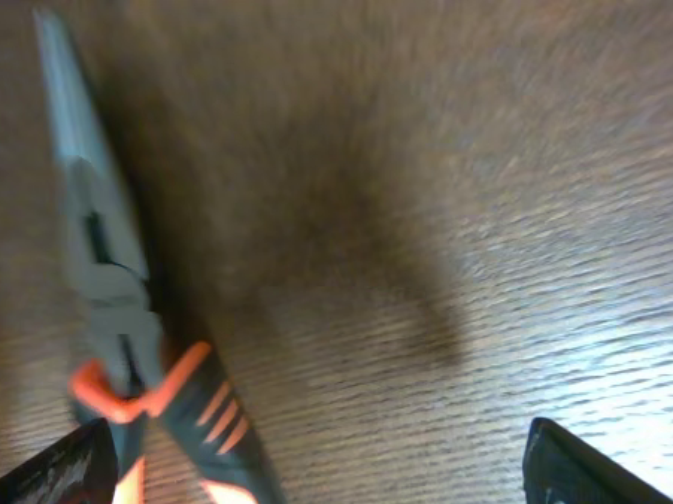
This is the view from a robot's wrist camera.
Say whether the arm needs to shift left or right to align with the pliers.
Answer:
left
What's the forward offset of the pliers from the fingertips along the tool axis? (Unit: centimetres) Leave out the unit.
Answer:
1.5
